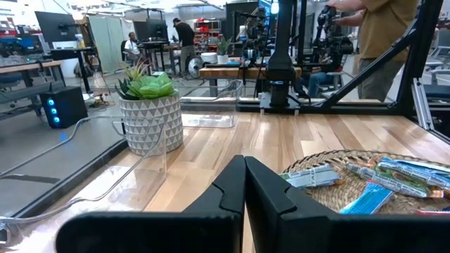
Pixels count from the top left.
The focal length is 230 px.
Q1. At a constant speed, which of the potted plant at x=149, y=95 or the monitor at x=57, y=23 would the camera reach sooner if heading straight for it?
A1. the potted plant

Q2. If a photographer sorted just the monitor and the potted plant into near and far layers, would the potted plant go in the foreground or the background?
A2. the foreground

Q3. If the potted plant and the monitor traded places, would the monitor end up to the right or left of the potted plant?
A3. right

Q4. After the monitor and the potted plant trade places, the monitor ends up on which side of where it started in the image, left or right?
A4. right

